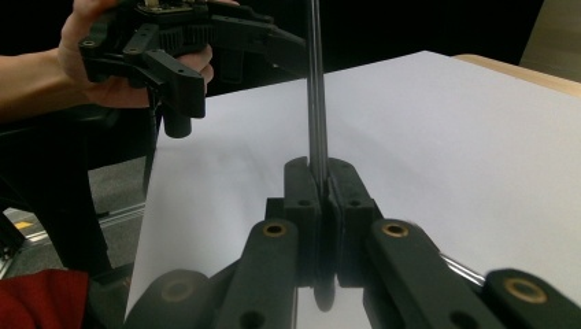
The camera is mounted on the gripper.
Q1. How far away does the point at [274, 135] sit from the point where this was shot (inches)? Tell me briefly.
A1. Around 14.6 inches.

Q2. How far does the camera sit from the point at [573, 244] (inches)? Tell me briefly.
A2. About 7.7 inches from the camera.

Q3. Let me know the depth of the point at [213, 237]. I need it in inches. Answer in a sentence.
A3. I'd say 9.5 inches.

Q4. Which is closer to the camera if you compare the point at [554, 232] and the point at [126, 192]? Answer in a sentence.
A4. The point at [554, 232] is nearer.

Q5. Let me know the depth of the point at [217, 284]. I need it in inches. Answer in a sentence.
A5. The depth is 2.4 inches.

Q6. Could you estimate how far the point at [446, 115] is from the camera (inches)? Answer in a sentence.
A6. The depth is 14.0 inches.

